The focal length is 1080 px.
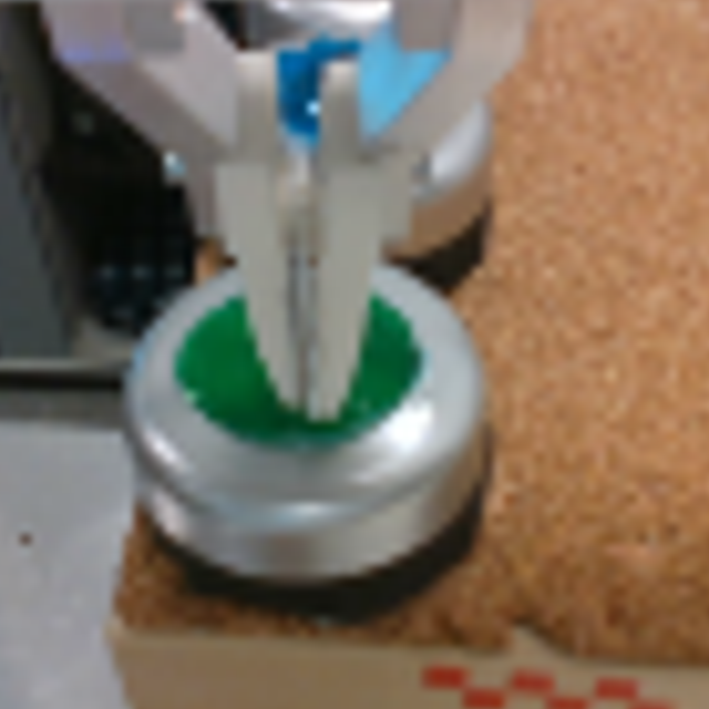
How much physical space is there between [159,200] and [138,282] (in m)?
0.209

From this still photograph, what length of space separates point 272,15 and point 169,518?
0.513 feet

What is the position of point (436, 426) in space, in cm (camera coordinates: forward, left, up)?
(18.9, -1.4, -1.3)

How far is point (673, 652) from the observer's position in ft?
0.649

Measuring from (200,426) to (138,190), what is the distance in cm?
191.0

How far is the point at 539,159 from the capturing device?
300 millimetres

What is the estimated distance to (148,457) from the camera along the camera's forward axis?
0.191 metres

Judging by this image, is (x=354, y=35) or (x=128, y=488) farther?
(x=128, y=488)

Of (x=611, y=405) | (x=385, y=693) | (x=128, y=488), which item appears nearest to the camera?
(x=385, y=693)

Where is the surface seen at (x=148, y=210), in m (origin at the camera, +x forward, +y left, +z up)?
(2.041, 0.389, 0.273)

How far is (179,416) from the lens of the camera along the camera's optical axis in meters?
0.191

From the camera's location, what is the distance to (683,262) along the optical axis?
26.9cm

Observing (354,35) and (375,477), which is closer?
(375,477)

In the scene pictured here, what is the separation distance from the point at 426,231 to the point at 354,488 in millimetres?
80

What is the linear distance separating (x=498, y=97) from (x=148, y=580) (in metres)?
0.184

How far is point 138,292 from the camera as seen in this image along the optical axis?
6.314 ft

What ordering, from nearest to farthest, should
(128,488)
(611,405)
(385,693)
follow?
(385,693)
(611,405)
(128,488)

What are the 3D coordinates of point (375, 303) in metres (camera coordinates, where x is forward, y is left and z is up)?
(0.204, -0.004, 0.010)

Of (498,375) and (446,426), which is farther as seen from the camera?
(498,375)

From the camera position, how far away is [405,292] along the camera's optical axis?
0.688 ft

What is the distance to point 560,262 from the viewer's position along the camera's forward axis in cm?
27.0

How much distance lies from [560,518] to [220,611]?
69mm

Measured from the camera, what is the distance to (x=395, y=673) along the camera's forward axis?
0.206m
